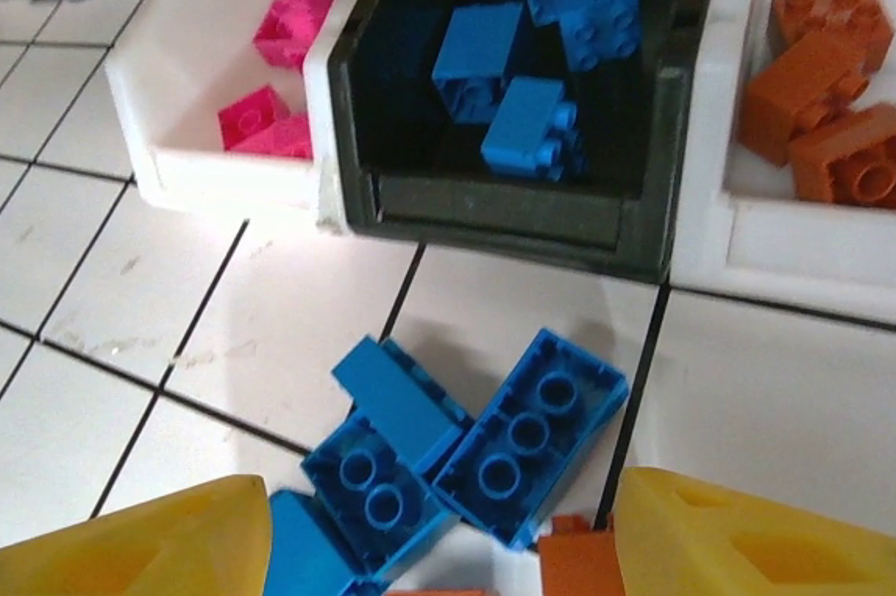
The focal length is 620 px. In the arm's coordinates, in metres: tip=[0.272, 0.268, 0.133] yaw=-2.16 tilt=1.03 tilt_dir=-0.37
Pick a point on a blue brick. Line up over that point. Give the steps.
Blue brick: pixel (539, 428)
Spot straight below the gripper: (554, 562)
Gap right in the image ≈ -0.002 m
Gap up in the image ≈ 0.041 m
Image right, in the arm's axes = (cos(yaw), sin(yaw)) = (cos(-2.16), sin(-2.16)) = (-0.556, -0.831)
Image up, in the arm's axes = (-sin(yaw), cos(yaw)) = (0.831, -0.556)
Move = gap right × image right + gap up × image up = -0.002 × (-0.556, -0.831) + 0.041 × (0.831, -0.556) = (0.035, -0.021) m
Goal = tip + move = (0.272, 0.268) + (0.035, -0.021) = (0.307, 0.247) m
Length of the move = √(0.035² + (-0.021)²) = 0.041 m
Lined up before moving (within 0.02 m)? 0.041 ≥ 0.02, so no
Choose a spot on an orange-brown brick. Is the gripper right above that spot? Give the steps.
Orange-brown brick: pixel (579, 568)
Spot straight below the gripper: (554, 562)
Gap right in the image ≈ 0.007 m
Gap up in the image ≈ -0.001 m
Image right, in the arm's axes = (cos(yaw), sin(yaw)) = (cos(-2.16), sin(-2.16)) = (-0.556, -0.831)
Image up, in the arm's axes = (-sin(yaw), cos(yaw)) = (0.831, -0.556)
Move = gap right × image right + gap up × image up = 0.007 × (-0.556, -0.831) + (-0.001) × (0.831, -0.556) = (-0.005, -0.005) m
Goal = tip + move = (0.272, 0.268) + (-0.005, -0.005) = (0.267, 0.263) m
Length of the move = √((-0.005)² + (-0.005)²) = 0.007 m
Lined up (within 0.02 m)? 0.007 < 0.02, so yes
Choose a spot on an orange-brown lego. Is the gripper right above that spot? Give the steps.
Orange-brown lego: pixel (812, 83)
Spot straight below the gripper: (554, 562)
Gap right in the image ≈ 0.101 m
Gap up in the image ≈ 0.136 m
Image right, in the arm's axes = (cos(yaw), sin(yaw)) = (cos(-2.16), sin(-2.16)) = (-0.556, -0.831)
Image up, in the arm's axes = (-sin(yaw), cos(yaw)) = (0.831, -0.556)
Move = gap right × image right + gap up × image up = 0.101 × (-0.556, -0.831) + 0.136 × (0.831, -0.556) = (0.057, -0.160) m
Goal = tip + move = (0.272, 0.268) + (0.057, -0.160) = (0.329, 0.108) m
Length of the move = √(0.057² + (-0.160)²) = 0.170 m
Lined up (within 0.02 m)? 0.170 ≥ 0.02, so no
